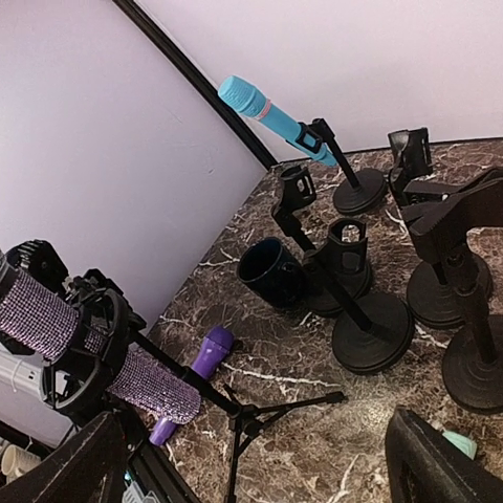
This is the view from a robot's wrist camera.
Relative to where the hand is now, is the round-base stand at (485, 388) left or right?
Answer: right
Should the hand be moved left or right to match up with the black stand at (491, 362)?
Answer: right
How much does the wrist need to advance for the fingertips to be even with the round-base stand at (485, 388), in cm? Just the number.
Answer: 13.6
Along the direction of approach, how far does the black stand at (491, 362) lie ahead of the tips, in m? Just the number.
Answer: 0.155
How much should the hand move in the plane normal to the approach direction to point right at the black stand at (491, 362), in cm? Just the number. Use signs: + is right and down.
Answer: 23.2, 13.6
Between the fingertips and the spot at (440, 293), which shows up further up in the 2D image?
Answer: the spot at (440, 293)
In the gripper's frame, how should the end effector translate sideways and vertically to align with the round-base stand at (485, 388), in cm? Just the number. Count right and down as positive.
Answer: 22.1, 15.2
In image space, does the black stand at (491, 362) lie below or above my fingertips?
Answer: above
